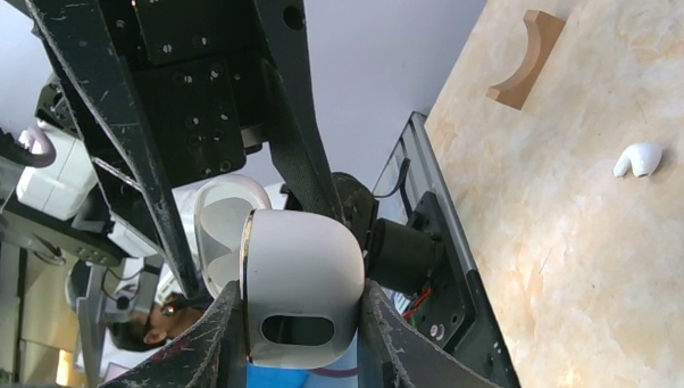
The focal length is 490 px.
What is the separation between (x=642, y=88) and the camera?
295 mm

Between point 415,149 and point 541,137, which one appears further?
point 415,149

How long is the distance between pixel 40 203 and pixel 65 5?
36.1 cm

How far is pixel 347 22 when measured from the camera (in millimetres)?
653

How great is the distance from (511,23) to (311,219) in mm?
455

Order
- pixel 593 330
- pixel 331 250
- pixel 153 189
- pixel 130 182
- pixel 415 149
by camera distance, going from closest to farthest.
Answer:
pixel 331 250
pixel 153 189
pixel 130 182
pixel 593 330
pixel 415 149

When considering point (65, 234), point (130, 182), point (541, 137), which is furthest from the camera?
point (65, 234)

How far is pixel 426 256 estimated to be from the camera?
17.77 inches

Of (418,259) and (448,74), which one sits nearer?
(418,259)

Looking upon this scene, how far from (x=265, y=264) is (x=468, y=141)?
0.424 m

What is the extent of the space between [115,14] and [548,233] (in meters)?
0.284

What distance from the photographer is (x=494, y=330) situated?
0.351 m

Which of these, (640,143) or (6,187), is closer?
(640,143)

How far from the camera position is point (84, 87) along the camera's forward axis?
149 millimetres

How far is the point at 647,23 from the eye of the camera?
312mm

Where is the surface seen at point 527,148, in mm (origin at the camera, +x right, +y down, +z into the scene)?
(146, -35, 395)

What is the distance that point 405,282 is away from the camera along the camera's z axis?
452 millimetres

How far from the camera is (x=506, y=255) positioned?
0.371 meters

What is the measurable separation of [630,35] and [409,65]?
0.379 metres

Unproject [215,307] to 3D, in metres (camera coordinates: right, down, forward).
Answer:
(-0.030, 0.027, 0.115)

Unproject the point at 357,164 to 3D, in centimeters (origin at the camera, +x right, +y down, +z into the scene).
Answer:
(2.3, -4.4, 76.3)

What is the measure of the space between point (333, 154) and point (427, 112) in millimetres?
152

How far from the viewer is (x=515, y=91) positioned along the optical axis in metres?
0.422
